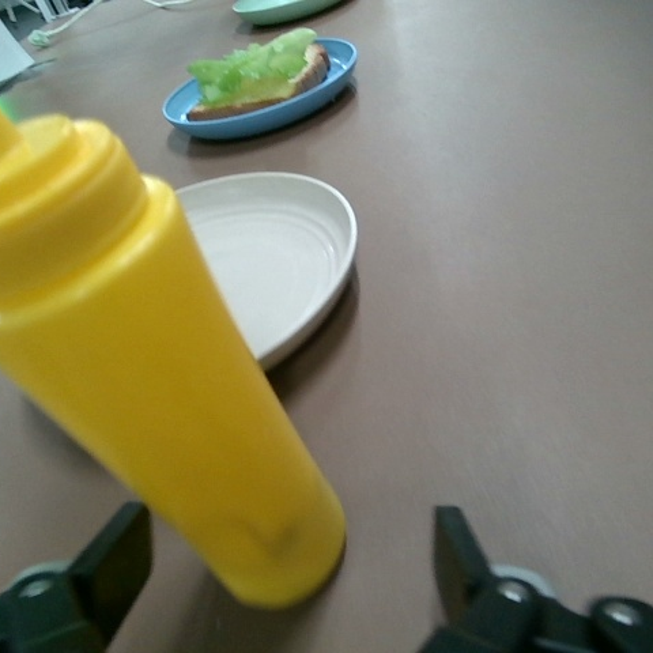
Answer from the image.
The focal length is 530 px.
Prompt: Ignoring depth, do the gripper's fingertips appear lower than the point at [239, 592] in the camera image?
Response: No.

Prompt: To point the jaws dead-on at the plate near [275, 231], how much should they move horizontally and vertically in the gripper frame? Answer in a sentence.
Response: For the TCP to aim directly at the plate near [275, 231], the required in-plane correction is 23 millimeters to the left and 100 millimeters up.

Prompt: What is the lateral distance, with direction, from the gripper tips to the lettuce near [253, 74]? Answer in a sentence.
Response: To line the gripper up with the lettuce near [253, 74], it needs to move 57 millimeters to the left.

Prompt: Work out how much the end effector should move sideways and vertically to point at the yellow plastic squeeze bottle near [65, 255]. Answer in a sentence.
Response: In the wrist camera view, aligning the jaws with the yellow plastic squeeze bottle near [65, 255] takes a move of 31 millimeters to the left and 80 millimeters up.

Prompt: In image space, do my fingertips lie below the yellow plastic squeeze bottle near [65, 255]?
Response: Yes.

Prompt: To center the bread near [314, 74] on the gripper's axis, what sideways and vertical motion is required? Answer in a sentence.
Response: The in-plane displacement from the gripper axis to the bread near [314, 74] amounts to 1 millimeter to the left and 260 millimeters up.

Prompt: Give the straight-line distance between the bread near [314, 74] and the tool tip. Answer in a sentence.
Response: The distance separating the bread near [314, 74] from the fingertips is 446 millimeters.

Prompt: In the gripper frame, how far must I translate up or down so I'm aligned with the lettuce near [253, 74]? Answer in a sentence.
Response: For the arm to point straight at the lettuce near [253, 74], its up/down shift in the gripper's own frame is 253 millimeters up.

